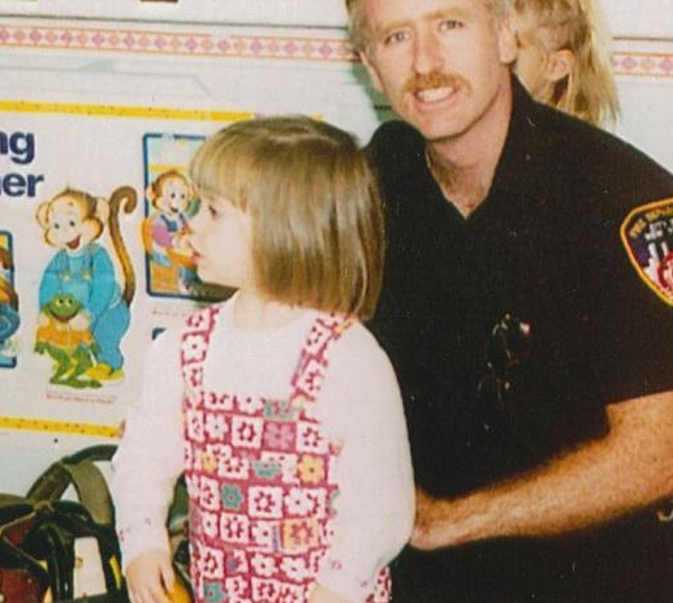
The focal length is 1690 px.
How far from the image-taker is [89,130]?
2098mm

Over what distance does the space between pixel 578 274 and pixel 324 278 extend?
0.29m

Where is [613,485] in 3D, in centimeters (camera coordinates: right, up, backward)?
(28, -18, -169)

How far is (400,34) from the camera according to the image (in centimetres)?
166

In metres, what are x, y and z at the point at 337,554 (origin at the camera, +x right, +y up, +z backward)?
(0.00, -0.23, -1.55)

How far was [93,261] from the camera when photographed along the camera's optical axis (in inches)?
85.0

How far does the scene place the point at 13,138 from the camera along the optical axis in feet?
7.06

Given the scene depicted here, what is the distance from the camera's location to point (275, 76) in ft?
6.59

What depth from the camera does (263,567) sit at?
5.19ft

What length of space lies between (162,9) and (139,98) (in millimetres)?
111

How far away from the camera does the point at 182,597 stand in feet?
6.69

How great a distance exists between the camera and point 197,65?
203 centimetres

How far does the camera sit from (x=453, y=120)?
169cm

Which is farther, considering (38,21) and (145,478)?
(38,21)

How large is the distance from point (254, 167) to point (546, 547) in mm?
508

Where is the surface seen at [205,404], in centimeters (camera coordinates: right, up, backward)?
(-12, -10, -158)

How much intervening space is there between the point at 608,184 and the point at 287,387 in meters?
0.40

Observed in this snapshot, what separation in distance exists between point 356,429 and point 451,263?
28cm

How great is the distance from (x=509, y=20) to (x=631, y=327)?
0.33 m

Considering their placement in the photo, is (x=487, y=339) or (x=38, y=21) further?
(x=38, y=21)
